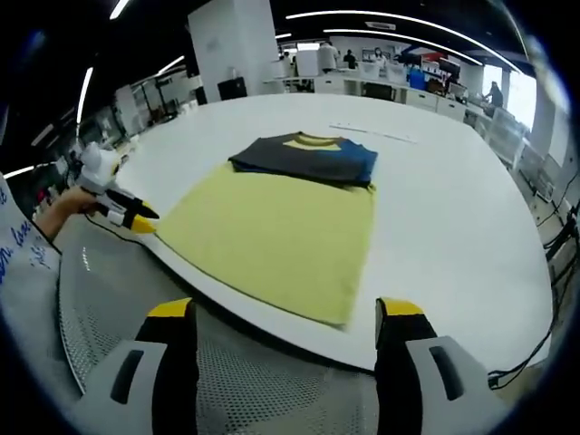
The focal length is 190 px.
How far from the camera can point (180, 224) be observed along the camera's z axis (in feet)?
1.05

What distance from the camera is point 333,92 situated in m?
1.98

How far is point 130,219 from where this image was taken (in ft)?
0.84

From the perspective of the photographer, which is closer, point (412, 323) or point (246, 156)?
point (412, 323)

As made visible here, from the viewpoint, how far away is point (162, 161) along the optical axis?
0.58 meters

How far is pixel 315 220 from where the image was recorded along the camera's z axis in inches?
11.18

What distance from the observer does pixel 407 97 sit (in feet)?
5.08

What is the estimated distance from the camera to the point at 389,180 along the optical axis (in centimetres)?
33.4

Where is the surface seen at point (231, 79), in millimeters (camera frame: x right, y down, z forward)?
(-799, -2019, 2177)

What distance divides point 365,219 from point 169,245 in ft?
1.07

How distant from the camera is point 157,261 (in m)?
0.29

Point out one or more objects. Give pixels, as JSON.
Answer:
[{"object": "white pillar", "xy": [231, 45]}]

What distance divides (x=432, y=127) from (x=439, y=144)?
7.61 inches

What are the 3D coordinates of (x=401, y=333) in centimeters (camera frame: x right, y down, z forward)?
(5.5, 5.5, 6.7)

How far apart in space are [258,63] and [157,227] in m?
3.09

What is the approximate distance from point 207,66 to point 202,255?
3.38 m

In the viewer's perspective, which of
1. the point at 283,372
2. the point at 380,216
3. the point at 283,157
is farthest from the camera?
the point at 283,157

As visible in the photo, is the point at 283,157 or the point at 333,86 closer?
the point at 283,157
